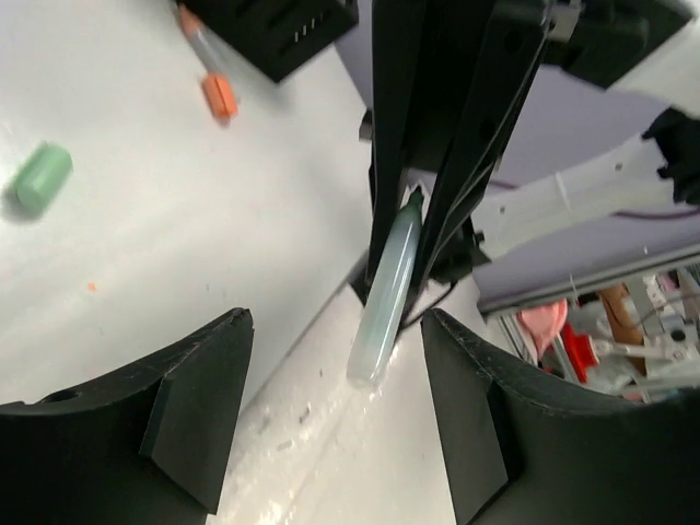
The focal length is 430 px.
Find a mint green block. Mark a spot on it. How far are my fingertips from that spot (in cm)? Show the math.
Where the fingertips would meet: at (336, 315), depth ~ 14.9 cm
Mint green block: at (37, 183), depth ~ 24.6 cm
Ahead = object depth - fingertip depth = 24.6 - 14.9 = 9.7 cm
Right of the fingertips ~ -17.8 cm
Down from the fingertips ~ -6.6 cm
Distance = sqrt(ahead**2 + right**2 + down**2) = sqrt(9.7**2 + (-17.8)**2 + (-6.6)**2) = 21.3 cm
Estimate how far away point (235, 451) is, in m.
0.320
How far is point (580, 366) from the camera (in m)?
1.311
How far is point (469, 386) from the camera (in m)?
0.092
